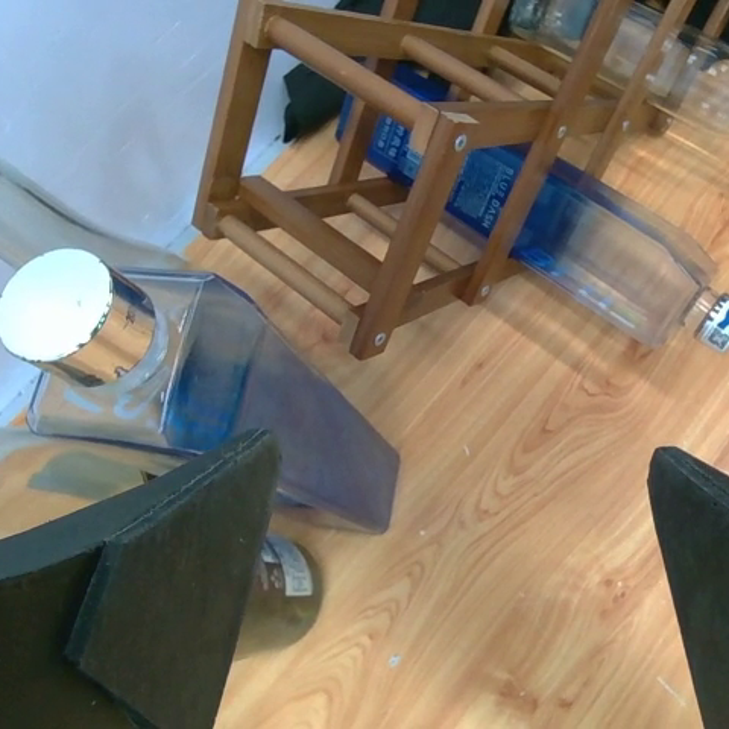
Without touching the camera, which way should the silver cap at column 75, row 312 be moved sideways so that it's centred horizontally in the frame?
=> right
is a 96 mm opening between the fingers wide enough for the silver cap at column 75, row 312? Return a boolean.
=> true
